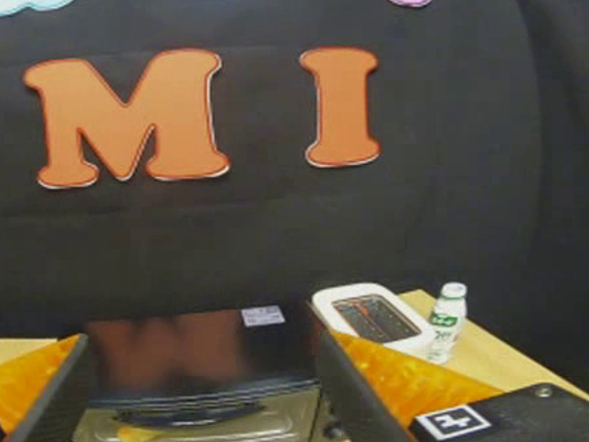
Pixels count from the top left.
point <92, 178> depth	31 inches
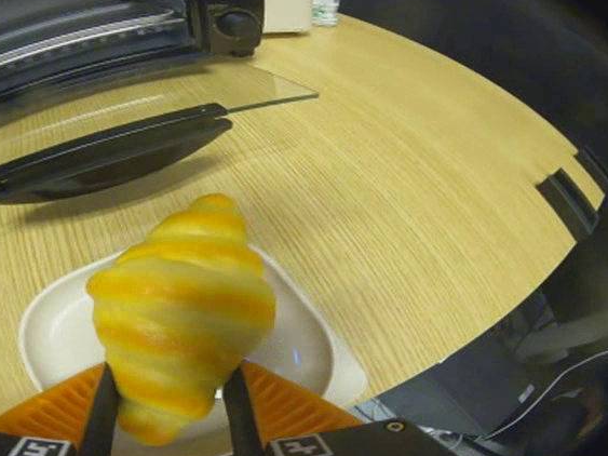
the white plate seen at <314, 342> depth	7 inches
